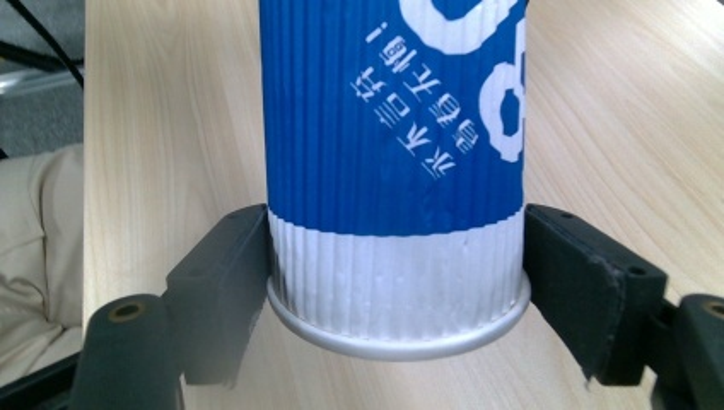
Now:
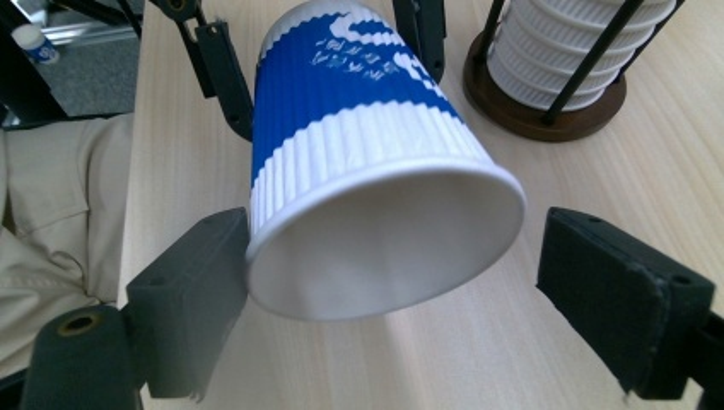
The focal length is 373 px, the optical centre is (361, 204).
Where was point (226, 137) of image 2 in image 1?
[173, 148]
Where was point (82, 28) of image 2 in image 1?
[16, 77]
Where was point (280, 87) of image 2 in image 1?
moved
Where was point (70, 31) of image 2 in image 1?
[2, 82]
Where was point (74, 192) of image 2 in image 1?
[28, 220]
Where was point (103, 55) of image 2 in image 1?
[41, 102]
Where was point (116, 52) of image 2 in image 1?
[56, 98]
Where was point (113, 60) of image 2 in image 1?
[53, 107]
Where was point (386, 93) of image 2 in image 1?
moved
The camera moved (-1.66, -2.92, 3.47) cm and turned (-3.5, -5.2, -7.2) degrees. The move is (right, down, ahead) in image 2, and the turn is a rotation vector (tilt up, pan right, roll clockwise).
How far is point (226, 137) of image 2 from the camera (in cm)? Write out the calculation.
Match in image 1: (173, 148)
Lens distortion: small
Without the rotation = (173, 148) rotated by (3.5, 5.2, 7.2) degrees = (221, 107)
Parallax in y = 107 − 137 = -30 px
Pixels from centre = 107 − 204 = -97 px
Depth = (focal length × move down − pixels from centre × move ahead) / parallax = (373 × (-2.92) − (-97) × 3.47) / (-30) = (-1089.16 − (-336.59)) / (-30) = -752.57 / (-30) = 25.1 cm
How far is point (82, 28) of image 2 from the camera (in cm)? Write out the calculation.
Match in image 1: (16, 77)
Lens distortion: small
Without the rotation = (16, 77) rotated by (3.5, 5.2, 7.2) degrees = (85, 23)
Parallax in y = 23 − 28 = -5 px, too small to triangulate
Estimated depth ≈ 120.1 cm
